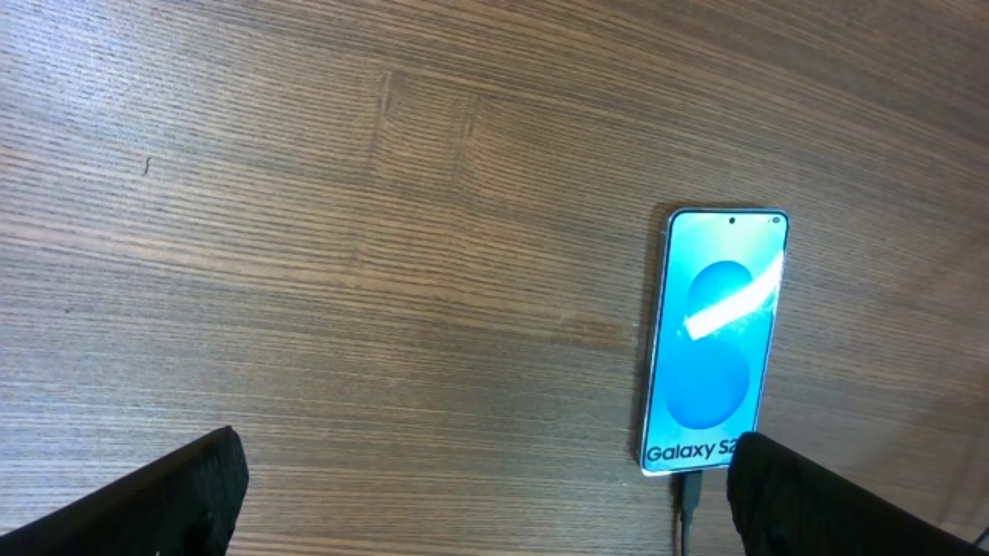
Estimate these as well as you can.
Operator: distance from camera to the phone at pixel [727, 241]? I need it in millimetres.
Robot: 251 millimetres
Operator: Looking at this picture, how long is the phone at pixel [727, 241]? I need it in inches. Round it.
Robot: 6 inches
